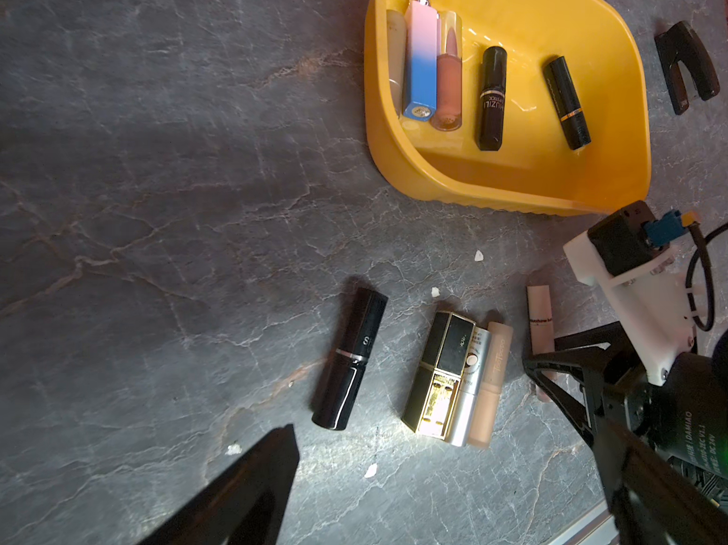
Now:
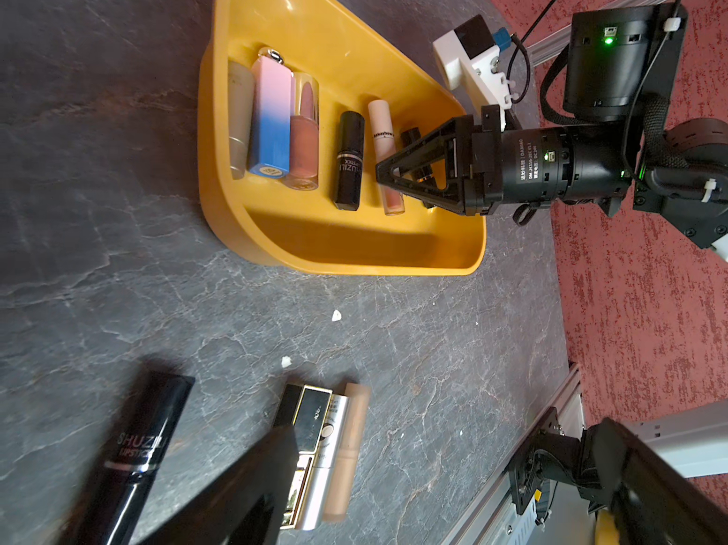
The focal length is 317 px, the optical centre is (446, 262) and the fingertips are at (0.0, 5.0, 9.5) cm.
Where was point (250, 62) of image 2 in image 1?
[403, 10]
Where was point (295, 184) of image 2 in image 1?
[441, 124]
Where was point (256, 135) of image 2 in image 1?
[408, 77]
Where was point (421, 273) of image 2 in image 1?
[569, 206]
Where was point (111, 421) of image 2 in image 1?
[314, 315]
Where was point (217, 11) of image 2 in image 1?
out of view
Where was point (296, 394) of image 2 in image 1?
[444, 321]
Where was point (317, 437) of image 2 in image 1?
[462, 363]
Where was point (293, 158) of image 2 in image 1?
[439, 97]
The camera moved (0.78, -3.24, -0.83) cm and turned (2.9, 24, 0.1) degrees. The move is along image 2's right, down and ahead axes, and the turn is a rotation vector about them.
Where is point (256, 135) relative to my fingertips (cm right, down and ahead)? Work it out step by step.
Match in image 1: (408, 77)
Lens distortion: small
Without the rotation = (408, 77) rotated by (-2.9, -24, -0.1) degrees = (260, 72)
Parallax in y = 72 - 135 = -63 px
Pixels from centre = 72 - 262 = -190 px
Depth = (focal length * move down - pixels from centre * move ahead) / parallax = (317 * (-3.24) - (-190) * (-0.83)) / (-63) = (-1027.08 - 157.7) / (-63) = -1184.78 / (-63) = 18.8 cm
Right of the camera ≈ -11.3 cm
Down from the camera ≈ -7.1 cm
Offset = (right, down, depth) - fingertips = (-11.3, -7.1, 18.8) - (0.0, 5.0, 9.5) = (-11.3, -12.1, 9.3) cm
Between the fingers? no
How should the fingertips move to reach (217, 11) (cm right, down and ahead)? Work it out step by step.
Match in image 1: out of view, so can't triangulate
Depth ≈ 14.6 cm
Right of the camera ≈ -10.6 cm
Down from the camera ≈ -10.9 cm
Offset = (right, down, depth) - fingertips = (-10.6, -10.9, 14.6) - (0.0, 5.0, 9.5) = (-10.6, -15.9, 5.1) cm
Between the fingers? no
